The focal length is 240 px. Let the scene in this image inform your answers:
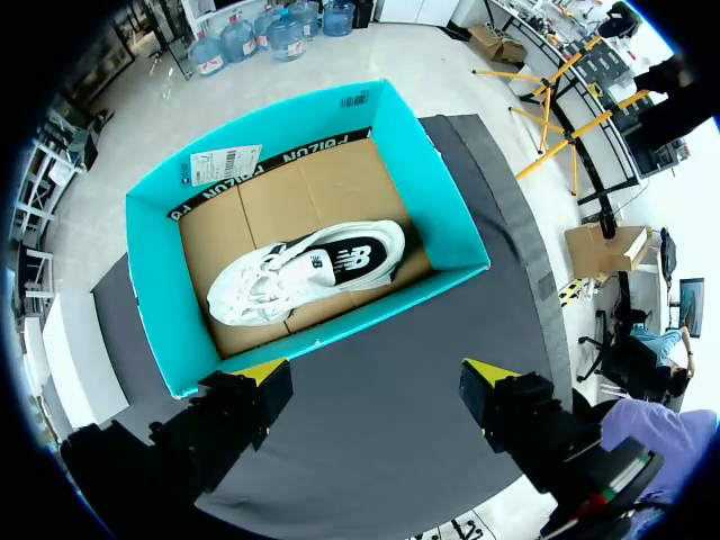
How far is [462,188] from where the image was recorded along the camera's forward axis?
414 mm

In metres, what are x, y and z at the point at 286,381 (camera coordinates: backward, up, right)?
(-0.100, -0.051, -0.044)

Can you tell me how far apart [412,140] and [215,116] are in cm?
166.7

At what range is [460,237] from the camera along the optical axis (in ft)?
0.884

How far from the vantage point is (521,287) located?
1.387 feet

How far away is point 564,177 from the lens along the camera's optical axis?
1462 mm

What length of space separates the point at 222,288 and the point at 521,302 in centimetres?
53.2

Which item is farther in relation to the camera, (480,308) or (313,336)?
(480,308)

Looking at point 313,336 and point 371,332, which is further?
point 371,332

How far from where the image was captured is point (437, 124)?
41.8cm

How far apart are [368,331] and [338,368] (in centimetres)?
7.9

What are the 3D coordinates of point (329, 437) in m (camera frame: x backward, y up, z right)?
(-0.344, -0.285, -0.085)

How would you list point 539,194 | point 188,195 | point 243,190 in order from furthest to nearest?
1. point 539,194
2. point 243,190
3. point 188,195

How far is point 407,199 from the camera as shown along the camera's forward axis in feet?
1.173

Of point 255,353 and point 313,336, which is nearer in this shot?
point 313,336

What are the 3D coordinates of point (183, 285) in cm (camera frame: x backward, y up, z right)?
(-28.7, -1.3, -31.1)

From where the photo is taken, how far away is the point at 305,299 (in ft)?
0.879

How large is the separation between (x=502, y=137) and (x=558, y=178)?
645 mm

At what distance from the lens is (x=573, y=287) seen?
4.552 feet

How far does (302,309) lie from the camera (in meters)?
0.347

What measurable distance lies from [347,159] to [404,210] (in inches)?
5.37

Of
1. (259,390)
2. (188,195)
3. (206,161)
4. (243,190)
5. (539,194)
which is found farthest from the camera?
(539,194)
